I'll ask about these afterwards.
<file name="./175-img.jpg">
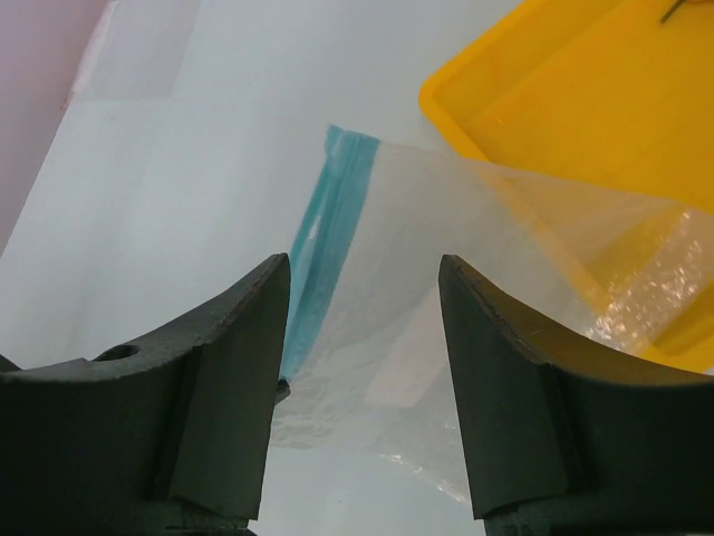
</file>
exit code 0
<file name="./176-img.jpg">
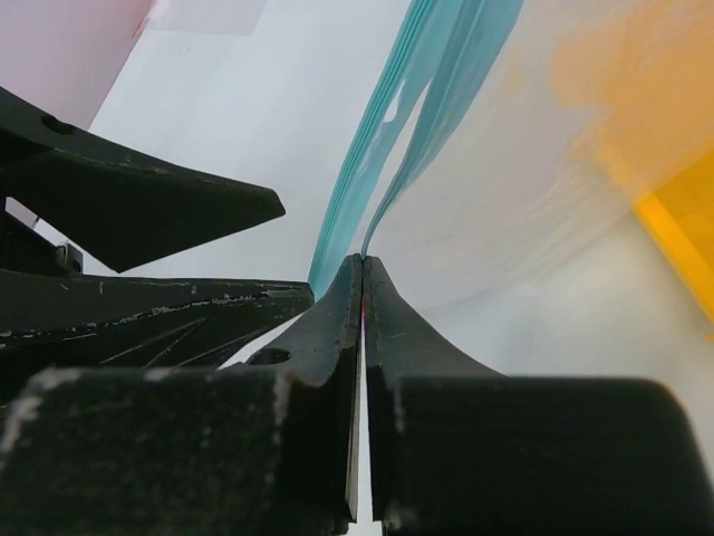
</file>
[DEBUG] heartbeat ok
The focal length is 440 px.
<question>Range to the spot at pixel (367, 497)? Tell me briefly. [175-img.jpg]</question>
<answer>Somewhere near 31.7 centimetres.</answer>
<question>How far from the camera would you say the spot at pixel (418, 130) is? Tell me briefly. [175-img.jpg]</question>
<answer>The depth is 42.3 centimetres.</answer>
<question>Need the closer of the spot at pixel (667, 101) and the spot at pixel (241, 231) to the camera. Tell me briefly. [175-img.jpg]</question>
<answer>It's the spot at pixel (667, 101).</answer>
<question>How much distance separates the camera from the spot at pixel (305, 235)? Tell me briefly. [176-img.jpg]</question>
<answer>Maybe 43.4 centimetres.</answer>
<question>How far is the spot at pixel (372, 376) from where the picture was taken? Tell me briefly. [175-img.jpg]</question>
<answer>Somewhere near 35.2 centimetres.</answer>
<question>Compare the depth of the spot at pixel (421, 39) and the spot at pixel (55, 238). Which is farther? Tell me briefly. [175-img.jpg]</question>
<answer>the spot at pixel (55, 238)</answer>
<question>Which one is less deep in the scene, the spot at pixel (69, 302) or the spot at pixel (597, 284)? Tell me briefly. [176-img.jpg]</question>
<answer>The spot at pixel (69, 302) is in front.</answer>
